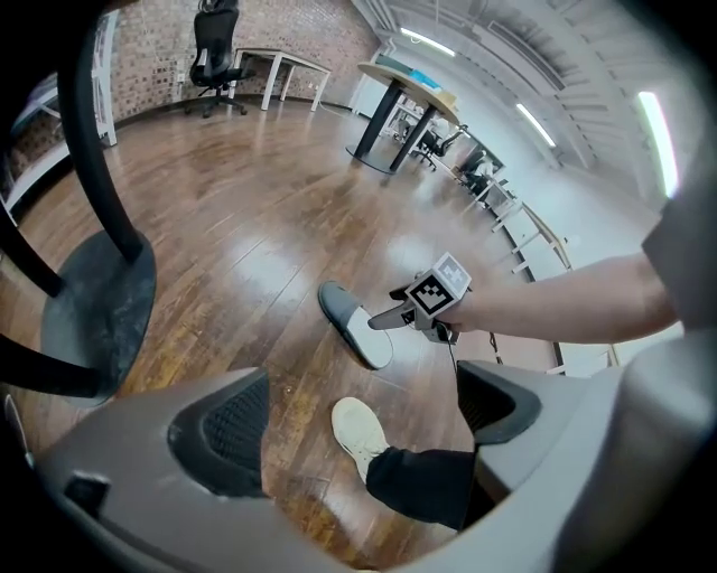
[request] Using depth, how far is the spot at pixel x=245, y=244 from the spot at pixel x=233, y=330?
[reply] approximately 28.5 cm
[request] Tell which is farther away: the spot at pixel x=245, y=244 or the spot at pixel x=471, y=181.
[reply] the spot at pixel x=471, y=181
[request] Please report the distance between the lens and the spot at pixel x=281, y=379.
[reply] approximately 35.8 cm
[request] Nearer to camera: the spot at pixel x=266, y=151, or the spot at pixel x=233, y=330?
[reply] the spot at pixel x=233, y=330
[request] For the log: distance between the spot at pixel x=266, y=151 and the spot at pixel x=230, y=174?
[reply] approximately 38.3 cm
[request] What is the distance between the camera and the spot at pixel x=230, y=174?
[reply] approximately 59.7 cm
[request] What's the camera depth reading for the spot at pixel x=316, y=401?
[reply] approximately 36.7 cm
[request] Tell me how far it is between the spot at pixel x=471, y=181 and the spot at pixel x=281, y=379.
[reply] approximately 658.0 cm
